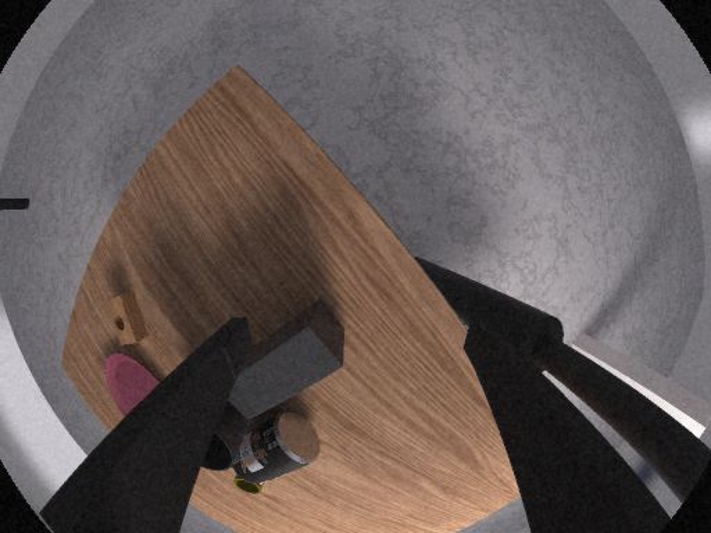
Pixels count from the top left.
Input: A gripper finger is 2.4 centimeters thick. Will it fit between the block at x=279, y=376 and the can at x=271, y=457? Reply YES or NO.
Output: YES.
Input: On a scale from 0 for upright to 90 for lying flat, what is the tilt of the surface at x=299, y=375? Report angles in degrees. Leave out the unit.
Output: 90
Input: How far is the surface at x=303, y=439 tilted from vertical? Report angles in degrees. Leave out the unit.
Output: 0
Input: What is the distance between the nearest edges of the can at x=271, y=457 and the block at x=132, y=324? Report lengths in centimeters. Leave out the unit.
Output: 18.7
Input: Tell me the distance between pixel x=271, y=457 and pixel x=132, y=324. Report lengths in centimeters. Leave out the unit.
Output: 24.7
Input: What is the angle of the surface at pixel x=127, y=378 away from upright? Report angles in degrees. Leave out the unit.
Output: 90
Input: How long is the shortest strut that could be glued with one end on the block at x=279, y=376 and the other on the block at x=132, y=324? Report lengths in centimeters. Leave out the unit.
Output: 16.3
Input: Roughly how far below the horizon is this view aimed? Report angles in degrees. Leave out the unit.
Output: 82
